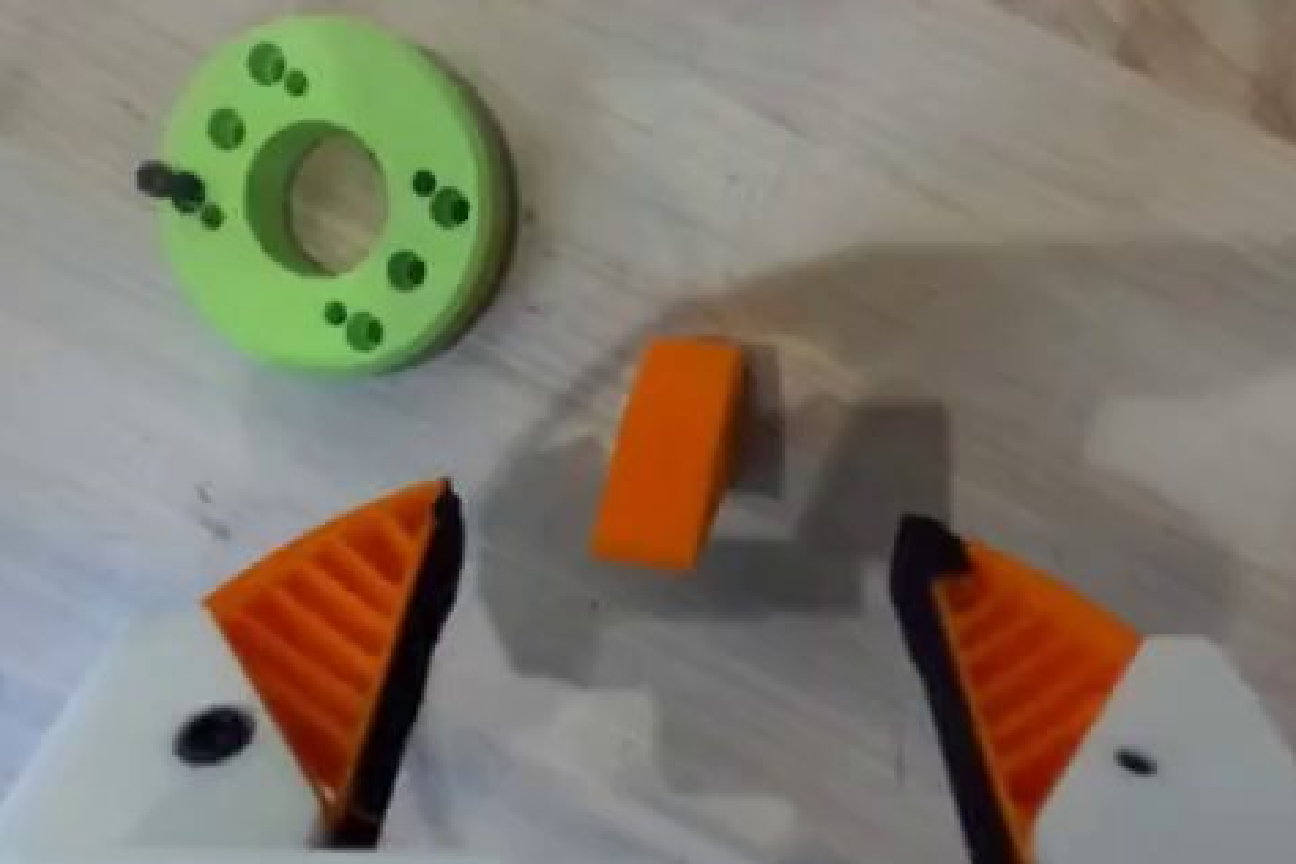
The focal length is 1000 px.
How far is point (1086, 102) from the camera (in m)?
0.240
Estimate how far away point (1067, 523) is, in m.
0.255
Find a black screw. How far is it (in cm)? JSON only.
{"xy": [165, 181], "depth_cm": 24.4}
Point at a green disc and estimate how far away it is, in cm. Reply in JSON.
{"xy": [310, 80], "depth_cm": 24.5}
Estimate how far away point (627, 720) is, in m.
0.278
